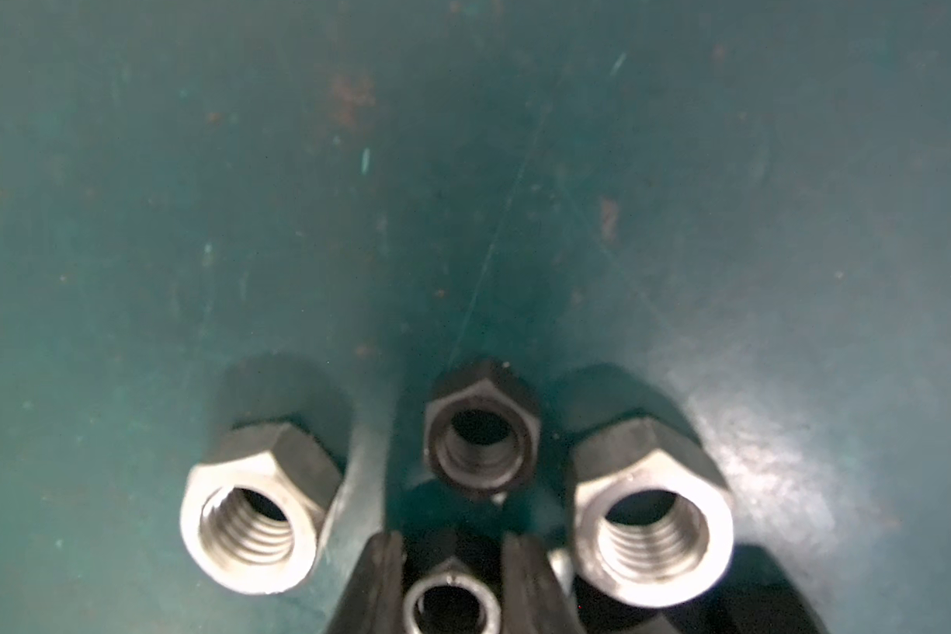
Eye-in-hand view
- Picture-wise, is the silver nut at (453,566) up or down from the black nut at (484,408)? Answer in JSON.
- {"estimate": "down"}
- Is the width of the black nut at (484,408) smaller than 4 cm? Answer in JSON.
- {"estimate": true}
